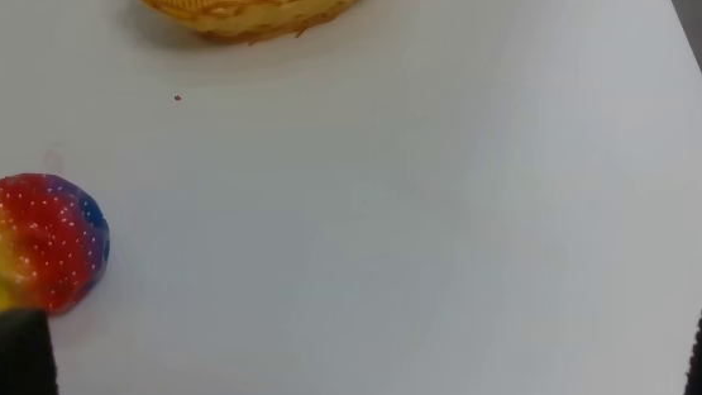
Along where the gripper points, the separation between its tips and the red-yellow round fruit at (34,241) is 8.0 inches.
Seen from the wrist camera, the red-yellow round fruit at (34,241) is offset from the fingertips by 5.4 inches to the left.
